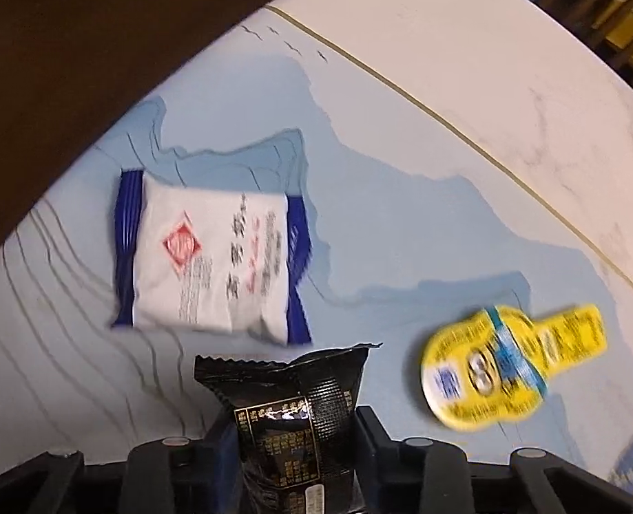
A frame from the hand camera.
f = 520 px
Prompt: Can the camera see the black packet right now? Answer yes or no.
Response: Yes

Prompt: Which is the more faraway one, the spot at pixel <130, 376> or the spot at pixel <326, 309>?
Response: spot at pixel <326, 309>

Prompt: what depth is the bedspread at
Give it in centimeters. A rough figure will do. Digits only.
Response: Bedspread not found

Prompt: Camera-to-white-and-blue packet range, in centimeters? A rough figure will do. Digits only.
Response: 19

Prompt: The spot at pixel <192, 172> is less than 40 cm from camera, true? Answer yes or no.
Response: Yes

